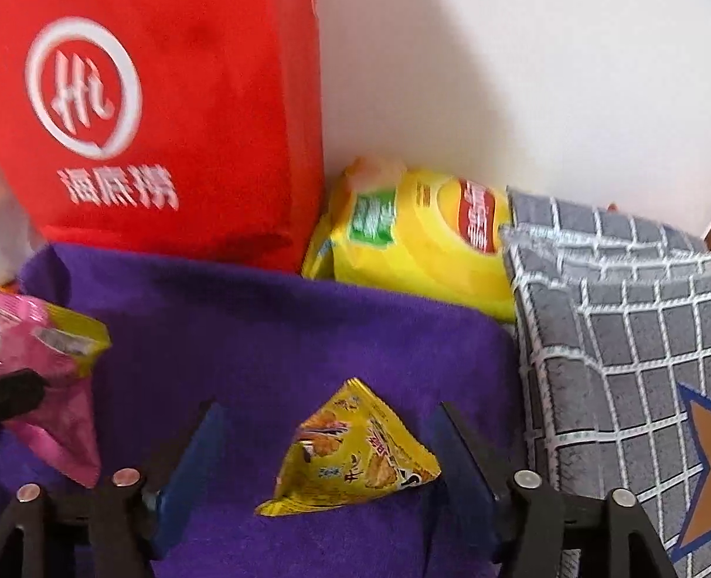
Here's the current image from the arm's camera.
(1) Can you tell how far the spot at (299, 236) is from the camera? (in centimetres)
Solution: 20.6 centimeters
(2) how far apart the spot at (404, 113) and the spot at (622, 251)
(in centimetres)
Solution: 19.0 centimeters
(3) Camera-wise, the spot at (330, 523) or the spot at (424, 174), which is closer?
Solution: the spot at (330, 523)
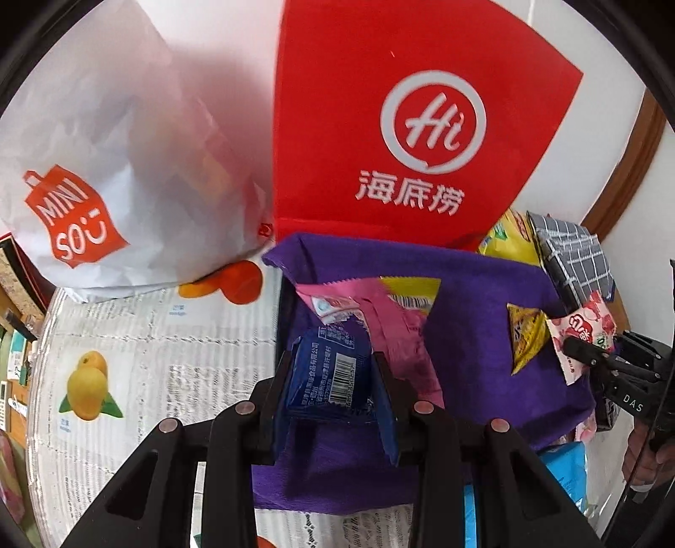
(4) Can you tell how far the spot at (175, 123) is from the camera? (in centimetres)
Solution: 11.4 centimeters
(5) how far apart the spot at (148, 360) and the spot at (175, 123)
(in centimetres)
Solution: 17.6 centimeters
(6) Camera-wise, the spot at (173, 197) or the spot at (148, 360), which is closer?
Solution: the spot at (173, 197)
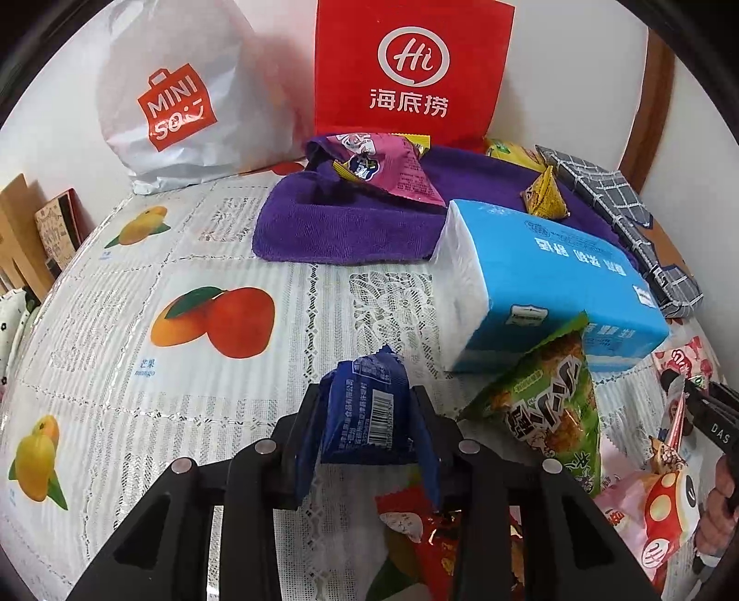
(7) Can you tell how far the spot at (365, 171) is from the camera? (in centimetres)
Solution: 22.0 centimeters
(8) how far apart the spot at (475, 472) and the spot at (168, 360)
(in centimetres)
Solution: 15.2 centimeters
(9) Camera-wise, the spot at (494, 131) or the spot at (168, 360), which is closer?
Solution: the spot at (168, 360)
